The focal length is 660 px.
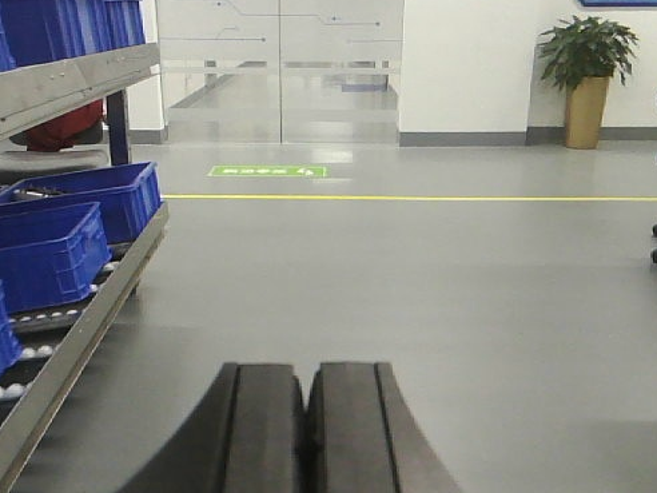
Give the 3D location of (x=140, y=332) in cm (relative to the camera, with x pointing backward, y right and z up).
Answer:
(-212.8, -61.0, -27.8)

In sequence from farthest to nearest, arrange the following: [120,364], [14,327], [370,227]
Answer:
[370,227], [120,364], [14,327]

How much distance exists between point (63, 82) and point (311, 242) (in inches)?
67.84

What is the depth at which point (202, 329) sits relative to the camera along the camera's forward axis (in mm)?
2157

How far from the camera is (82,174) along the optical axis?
7.159 feet

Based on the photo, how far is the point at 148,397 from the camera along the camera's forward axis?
70.22 inches

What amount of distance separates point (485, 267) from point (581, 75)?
104.87 inches

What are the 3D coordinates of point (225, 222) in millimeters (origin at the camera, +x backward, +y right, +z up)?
(-3221, -511, 119)

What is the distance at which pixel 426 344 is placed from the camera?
2.091 meters

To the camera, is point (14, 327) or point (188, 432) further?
point (14, 327)

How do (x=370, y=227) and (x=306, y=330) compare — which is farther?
(x=370, y=227)

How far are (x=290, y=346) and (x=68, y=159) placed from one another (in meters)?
1.212

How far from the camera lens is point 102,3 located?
163.6cm

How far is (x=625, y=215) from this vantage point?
3382 millimetres

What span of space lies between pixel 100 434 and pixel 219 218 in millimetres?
1775

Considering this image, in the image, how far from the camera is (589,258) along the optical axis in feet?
9.252

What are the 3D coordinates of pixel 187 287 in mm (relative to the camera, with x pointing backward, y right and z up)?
(-2464, -531, -156)

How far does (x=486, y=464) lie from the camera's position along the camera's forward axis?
5.137 feet

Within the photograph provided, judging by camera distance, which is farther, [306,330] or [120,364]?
[306,330]

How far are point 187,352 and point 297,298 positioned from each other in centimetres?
51.1

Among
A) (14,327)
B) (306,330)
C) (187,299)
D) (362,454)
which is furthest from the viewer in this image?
(187,299)

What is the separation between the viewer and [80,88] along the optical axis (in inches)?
56.80

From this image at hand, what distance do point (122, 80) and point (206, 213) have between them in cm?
163.2
